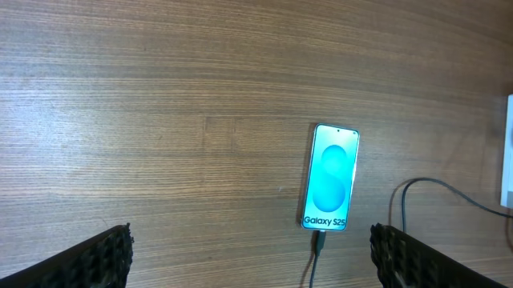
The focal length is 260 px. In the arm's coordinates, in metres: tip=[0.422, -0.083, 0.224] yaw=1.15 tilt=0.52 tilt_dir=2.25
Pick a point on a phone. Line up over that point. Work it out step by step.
Phone: pixel (332, 171)
Where the gripper would land: (207, 172)
Offset right in the picture ≈ 0.173 m
Offset up in the picture ≈ -0.002 m
Picture right, in the arm's axes = (cos(yaw), sin(yaw)) = (cos(1.15), sin(1.15)) = (0.408, 0.913)
Picture up, in the arm's axes = (-sin(yaw), cos(yaw)) = (-0.913, 0.408)
Move = offset right × picture right + offset up × picture up = 0.173 × (0.408, 0.913) + (-0.002) × (-0.913, 0.408) = (0.072, 0.157) m
Goal = tip + move = (0.422, -0.083) + (0.072, 0.157) = (0.494, 0.074) m
Distance to move = √(0.072² + 0.157²) = 0.173 m
Lined up already (within 0.02 m)? 0.173 ≥ 0.02, so no
